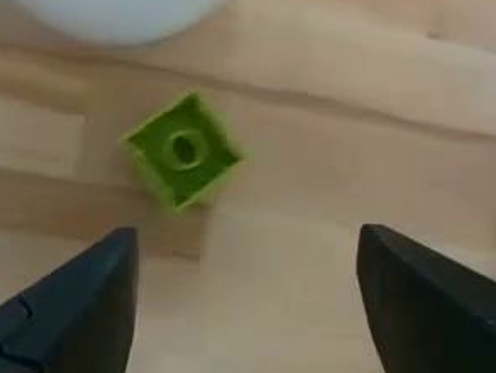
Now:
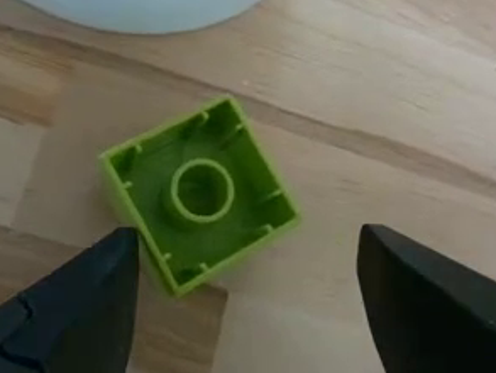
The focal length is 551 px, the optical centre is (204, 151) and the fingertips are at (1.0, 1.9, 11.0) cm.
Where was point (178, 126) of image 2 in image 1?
[166, 113]
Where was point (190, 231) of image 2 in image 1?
[181, 172]
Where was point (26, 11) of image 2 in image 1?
[61, 39]
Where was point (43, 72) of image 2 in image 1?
[77, 78]
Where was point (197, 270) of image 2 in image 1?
[188, 196]
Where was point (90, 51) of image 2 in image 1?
[105, 60]
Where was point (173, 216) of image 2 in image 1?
[170, 167]
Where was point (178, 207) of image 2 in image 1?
[172, 161]
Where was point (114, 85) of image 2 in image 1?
[123, 82]
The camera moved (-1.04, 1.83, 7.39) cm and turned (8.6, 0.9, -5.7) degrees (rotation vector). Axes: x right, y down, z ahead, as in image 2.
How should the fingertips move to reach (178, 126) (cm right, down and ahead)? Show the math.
Match in image 1: (166, 113)
Lens distortion: small
Without the rotation = (166, 113) rotated by (-8.6, -0.9, 5.7) degrees = (157, 192)
Parallax in y = 192 - 126 = 66 px
Pixels from centre = 192 - 151 = 41 px
Depth = (focal length · move down - pixels from centre · move ahead) / parallax = (551 · 1.83 - 41 · 7.39) / 66 = (1008.33 - 302.99) / 66 = 705.34 / 66 = 10.7 cm
Right of the camera = (x - centre x) · depth / focal length = (178 - 204) · 10.7 / 551 = -0.5 cm
Down from the camera = (y - centre y) · depth / focal length = (126 - 151) · 10.7 / 551 = -0.5 cm
Offset = (right, down, depth) - fingertips = (-0.5, -0.5, 10.7) - (1.0, 1.9, 11.0) = (-1.5, -2.4, -0.3) cm
Between the fingers? no
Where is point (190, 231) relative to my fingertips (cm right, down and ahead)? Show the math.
Match in image 1: (181, 172)
Lens distortion: small
Without the rotation = (181, 172) rotated by (-8.6, -0.9, 5.7) degrees = (166, 253)
Parallax in x = 166 - 190 = -24 px
Pixels from centre = 166 - 204 = -38 px
Depth = (focal length · move right - pixels from centre · move ahead) / parallax = (551 · (-1.04) - (-38) · 7.39) / (-24) = (-573.04 - (-280.82)) / (-24) = -292.22 / (-24) = 12.2 cm
Right of the camera = (x - centre x) · depth / focal length = (190 - 204) · 12.2 / 551 = -0.3 cm
Down from the camera = (y - centre y) · depth / focal length = (231 - 151) · 12.2 / 551 = 1.8 cm
Offset = (right, down, depth) - fingertips = (-0.3, 1.8, 12.2) - (1.0, 1.9, 11.0) = (-1.3, -0.1, 1.2) cm
Between the fingers? maybe
